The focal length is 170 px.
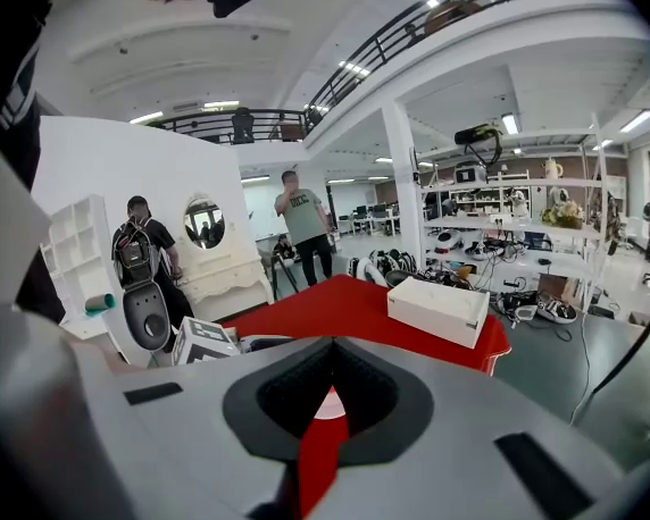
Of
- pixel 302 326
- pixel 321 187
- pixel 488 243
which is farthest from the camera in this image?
pixel 321 187

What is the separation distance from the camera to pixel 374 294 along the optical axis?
2.110ft

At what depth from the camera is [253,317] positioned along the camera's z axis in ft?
2.077

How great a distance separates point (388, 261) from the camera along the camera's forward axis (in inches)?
81.31

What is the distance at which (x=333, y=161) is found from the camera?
458.4 cm

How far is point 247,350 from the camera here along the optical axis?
0.839ft

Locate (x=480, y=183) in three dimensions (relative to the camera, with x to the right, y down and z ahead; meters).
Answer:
(1.537, -0.772, 1.241)

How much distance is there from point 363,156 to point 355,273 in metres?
3.902

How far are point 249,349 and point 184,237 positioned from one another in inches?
76.64

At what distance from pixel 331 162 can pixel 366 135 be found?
165.4 centimetres

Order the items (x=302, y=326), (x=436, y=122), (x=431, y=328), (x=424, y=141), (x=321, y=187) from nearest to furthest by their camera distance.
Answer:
1. (x=431, y=328)
2. (x=302, y=326)
3. (x=436, y=122)
4. (x=424, y=141)
5. (x=321, y=187)

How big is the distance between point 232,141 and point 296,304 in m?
4.263

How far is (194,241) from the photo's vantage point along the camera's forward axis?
165.2cm

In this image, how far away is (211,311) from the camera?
5.840ft

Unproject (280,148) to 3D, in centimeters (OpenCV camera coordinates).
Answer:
(-100.8, -241.9, 330.5)

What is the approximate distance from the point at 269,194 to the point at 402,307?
193.84 inches

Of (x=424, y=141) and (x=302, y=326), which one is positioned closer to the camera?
(x=302, y=326)

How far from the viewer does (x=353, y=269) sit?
222.6 cm

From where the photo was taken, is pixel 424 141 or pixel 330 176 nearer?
pixel 424 141

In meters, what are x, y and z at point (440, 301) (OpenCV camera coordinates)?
(0.289, 0.107, 0.373)

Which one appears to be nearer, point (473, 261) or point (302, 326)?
point (302, 326)

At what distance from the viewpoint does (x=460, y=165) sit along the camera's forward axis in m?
1.468

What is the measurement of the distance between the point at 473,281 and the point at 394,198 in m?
4.938
